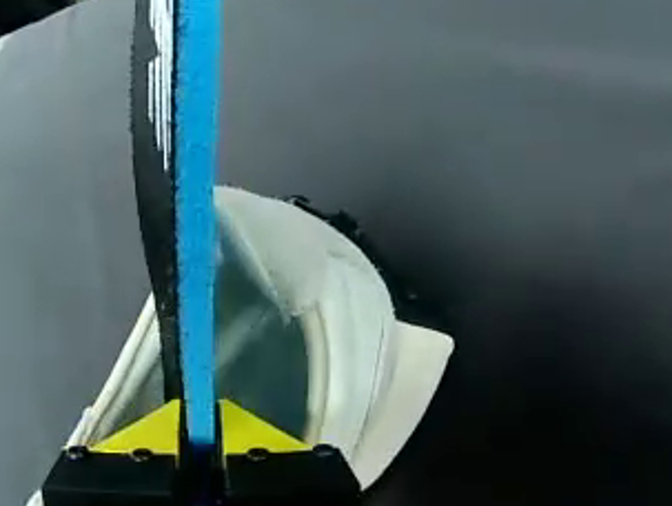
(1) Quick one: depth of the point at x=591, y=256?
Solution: Approximately 17.6 cm.
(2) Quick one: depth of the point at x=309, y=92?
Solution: Approximately 26.6 cm.
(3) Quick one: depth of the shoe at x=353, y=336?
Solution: Approximately 11.1 cm.
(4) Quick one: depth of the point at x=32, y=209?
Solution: Approximately 35.4 cm.
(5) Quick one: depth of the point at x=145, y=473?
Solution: Approximately 7.4 cm.
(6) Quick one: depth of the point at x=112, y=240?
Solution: Approximately 29.1 cm.
